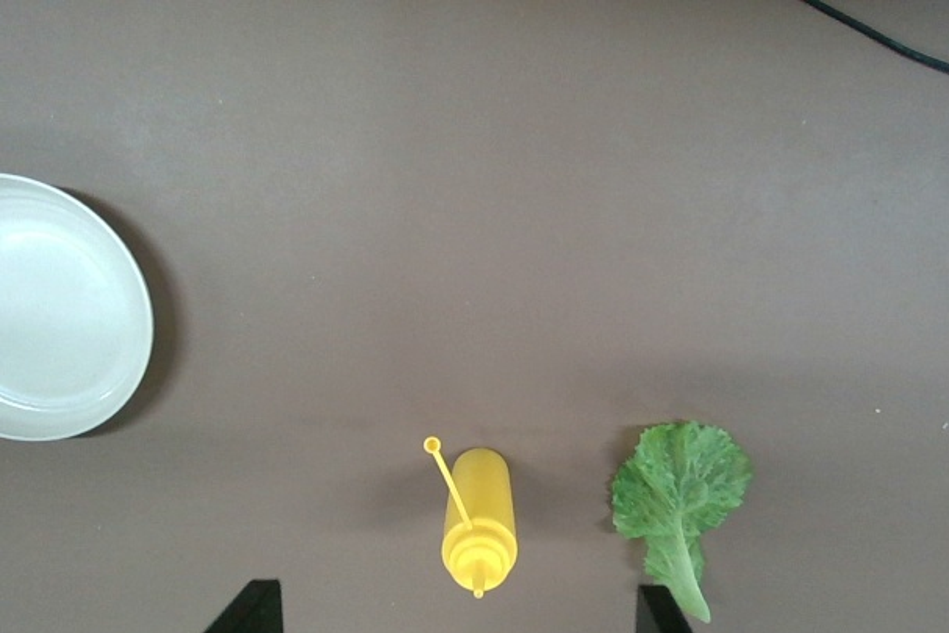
> From fingertips to the yellow squeeze bottle @ (480, 543), what's the distance (cm)?
Estimated at 20.6 centimeters.
> How far off are the gripper fingertips from the green lettuce leaf @ (685, 475) (cm)?
Something like 37.6 centimeters.
